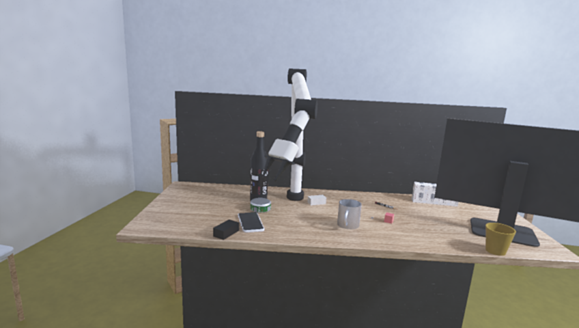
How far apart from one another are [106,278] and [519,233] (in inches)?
99.34

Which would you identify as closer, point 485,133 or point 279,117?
point 485,133

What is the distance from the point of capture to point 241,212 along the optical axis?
146.6 centimetres

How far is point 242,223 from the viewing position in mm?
1343

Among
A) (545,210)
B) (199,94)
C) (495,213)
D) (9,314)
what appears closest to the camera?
(545,210)

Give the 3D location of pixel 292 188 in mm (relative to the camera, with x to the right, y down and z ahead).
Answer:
(14, 110, 1613)

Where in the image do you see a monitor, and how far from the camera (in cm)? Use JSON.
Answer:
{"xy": [511, 172], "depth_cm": 131.4}

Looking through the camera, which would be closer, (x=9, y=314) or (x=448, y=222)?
(x=448, y=222)

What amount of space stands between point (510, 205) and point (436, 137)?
1.752 feet

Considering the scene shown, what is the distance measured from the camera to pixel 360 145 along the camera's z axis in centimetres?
180.6

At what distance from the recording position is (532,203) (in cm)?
133.3

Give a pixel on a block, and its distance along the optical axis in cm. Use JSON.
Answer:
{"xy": [317, 199], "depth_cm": 157.5}

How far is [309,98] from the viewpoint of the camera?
1172 millimetres

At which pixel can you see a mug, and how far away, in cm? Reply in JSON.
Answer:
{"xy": [349, 214], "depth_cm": 134.4}

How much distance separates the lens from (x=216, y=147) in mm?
1833

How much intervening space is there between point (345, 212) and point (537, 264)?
25.67 inches

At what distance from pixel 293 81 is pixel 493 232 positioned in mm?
846

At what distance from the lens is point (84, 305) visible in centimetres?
229.1

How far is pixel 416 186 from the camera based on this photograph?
1.645 metres

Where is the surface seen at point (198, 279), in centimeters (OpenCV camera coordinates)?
(-50.7, 64.0, 203.9)
